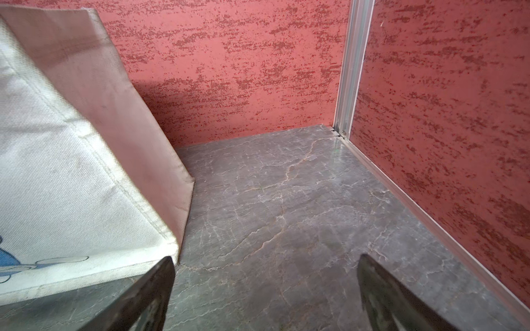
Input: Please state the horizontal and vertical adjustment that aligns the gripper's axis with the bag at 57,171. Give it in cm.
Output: left: 15.0 cm and up: 2.1 cm
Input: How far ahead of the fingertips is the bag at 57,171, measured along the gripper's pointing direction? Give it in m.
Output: about 0.055 m
